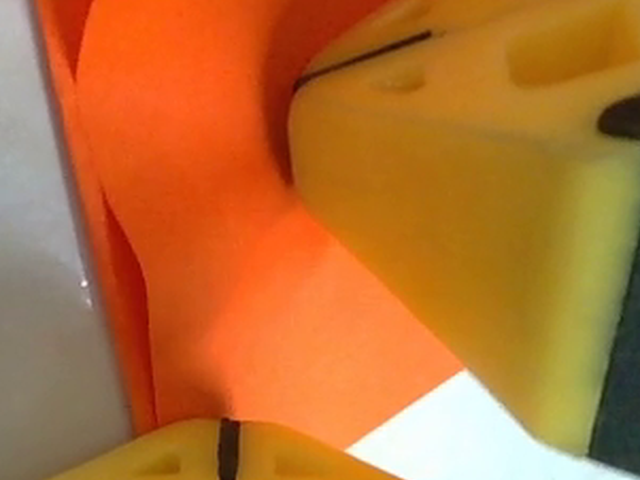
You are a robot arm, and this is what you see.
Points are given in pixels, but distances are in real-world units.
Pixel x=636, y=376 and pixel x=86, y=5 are 57 millimetres apart.
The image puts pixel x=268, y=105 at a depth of 89 millimetres.
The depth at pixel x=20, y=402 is 79 millimetres.
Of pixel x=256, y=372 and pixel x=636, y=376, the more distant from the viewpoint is pixel x=256, y=372.
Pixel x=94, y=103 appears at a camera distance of 76 millimetres.
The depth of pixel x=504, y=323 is 75 millimetres.
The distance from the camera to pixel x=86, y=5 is 74 millimetres.
